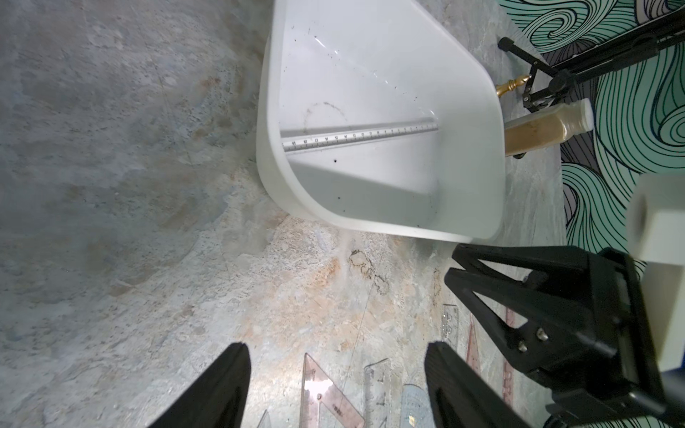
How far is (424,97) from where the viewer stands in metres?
0.27

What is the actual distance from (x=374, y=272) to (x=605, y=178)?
70.4 centimetres

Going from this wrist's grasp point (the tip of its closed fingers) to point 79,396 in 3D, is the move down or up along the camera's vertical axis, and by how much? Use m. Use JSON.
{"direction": "down", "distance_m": 0.029}

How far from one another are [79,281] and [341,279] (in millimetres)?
156

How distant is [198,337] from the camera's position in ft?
0.47

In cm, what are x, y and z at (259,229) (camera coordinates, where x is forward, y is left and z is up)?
(16.6, 5.4, -0.8)

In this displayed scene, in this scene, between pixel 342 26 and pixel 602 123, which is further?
pixel 602 123

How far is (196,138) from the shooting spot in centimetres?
14.8

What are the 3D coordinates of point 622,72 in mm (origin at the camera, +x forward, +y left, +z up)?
(552, -653, 314)

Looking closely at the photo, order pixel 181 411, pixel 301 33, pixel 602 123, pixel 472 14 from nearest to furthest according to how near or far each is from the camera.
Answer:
pixel 181 411, pixel 301 33, pixel 472 14, pixel 602 123

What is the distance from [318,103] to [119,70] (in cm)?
12.3

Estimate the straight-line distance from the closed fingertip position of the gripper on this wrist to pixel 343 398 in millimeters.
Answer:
133

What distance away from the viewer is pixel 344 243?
205mm

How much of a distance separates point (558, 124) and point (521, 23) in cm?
35.1

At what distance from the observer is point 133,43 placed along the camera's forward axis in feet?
0.44

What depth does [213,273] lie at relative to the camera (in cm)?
14.9

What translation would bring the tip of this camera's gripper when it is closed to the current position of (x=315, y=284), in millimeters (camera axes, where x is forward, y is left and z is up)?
(92, 18, 2)

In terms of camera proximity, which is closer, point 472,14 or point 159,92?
point 159,92

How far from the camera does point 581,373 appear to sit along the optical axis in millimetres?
151

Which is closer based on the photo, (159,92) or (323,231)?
(159,92)

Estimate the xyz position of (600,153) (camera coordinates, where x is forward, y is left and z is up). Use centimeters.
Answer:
(57.4, -62.9, 14.6)

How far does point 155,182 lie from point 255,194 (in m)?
0.06

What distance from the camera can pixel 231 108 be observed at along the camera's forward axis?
0.16 meters

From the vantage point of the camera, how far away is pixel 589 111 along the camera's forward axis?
303 millimetres

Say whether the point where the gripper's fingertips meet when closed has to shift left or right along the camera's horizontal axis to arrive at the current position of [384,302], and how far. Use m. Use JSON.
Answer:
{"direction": "right", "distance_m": 0.044}

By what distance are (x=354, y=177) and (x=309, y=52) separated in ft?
0.33

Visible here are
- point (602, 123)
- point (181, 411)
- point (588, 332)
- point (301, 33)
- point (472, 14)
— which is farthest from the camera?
point (602, 123)
